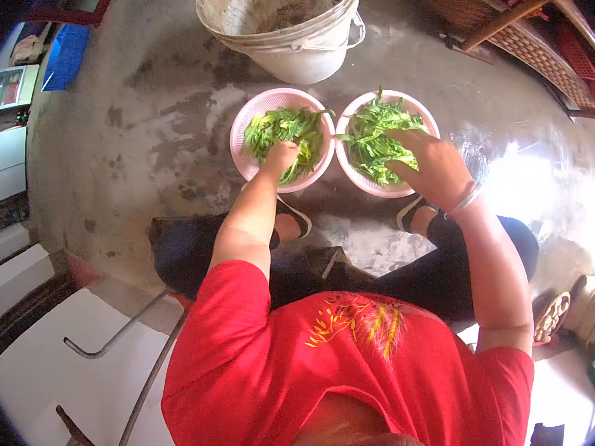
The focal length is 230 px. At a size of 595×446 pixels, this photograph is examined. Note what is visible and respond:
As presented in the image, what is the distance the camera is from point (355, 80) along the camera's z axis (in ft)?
1.846

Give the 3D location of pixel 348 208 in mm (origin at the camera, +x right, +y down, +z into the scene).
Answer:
(157, -44, 700)

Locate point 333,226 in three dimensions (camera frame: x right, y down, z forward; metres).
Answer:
(0.116, 0.012, 0.729)

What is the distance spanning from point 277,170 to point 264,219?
0.137m

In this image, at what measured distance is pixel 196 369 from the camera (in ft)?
0.511

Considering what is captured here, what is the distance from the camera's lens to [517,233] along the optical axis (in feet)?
0.756

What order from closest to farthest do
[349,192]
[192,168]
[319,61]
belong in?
[319,61]
[349,192]
[192,168]

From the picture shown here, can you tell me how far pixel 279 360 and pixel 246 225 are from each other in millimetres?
202

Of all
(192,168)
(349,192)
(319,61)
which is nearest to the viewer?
(319,61)

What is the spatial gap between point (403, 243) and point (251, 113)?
614mm

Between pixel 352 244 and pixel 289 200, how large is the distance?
9.71 inches

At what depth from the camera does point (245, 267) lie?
0.896 feet

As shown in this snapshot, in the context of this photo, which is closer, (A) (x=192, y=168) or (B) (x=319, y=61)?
(B) (x=319, y=61)

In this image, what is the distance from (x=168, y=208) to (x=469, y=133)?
1125mm

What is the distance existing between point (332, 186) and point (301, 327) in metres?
0.525

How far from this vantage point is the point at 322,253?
743 mm

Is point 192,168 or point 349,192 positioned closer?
point 349,192

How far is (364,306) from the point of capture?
25.2 centimetres

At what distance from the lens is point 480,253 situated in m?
0.209

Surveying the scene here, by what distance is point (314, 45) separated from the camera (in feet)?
1.049

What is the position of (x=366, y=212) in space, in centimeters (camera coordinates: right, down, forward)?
(21.3, -3.3, 69.0)

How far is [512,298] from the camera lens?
0.176m
